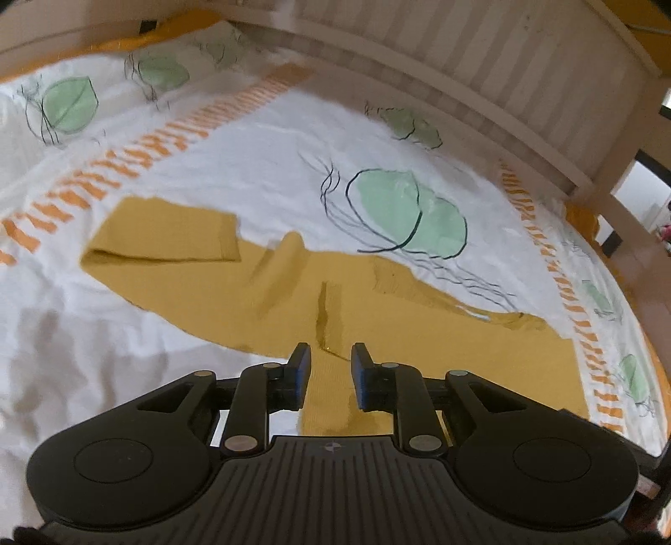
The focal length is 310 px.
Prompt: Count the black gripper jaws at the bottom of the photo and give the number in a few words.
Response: Two jaws

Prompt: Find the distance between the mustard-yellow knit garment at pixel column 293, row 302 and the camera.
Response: From the viewpoint of this photo, the mustard-yellow knit garment at pixel column 293, row 302 is 28.4 centimetres away.

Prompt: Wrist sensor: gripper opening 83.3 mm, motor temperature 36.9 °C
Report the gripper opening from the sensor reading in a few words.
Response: 83.3 mm

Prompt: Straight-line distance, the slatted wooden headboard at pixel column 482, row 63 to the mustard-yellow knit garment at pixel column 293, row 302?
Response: Taking depth into account, the slatted wooden headboard at pixel column 482, row 63 and the mustard-yellow knit garment at pixel column 293, row 302 are 119.0 centimetres apart.

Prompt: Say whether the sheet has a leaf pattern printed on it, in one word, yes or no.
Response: Yes

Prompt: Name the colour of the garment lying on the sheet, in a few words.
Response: Mustard yellow

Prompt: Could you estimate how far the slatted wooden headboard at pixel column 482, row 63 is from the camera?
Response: The camera is separated from the slatted wooden headboard at pixel column 482, row 63 by 86.5 centimetres.

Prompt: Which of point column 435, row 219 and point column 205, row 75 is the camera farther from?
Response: Of the pair point column 435, row 219 and point column 205, row 75, the one farther out is point column 205, row 75.

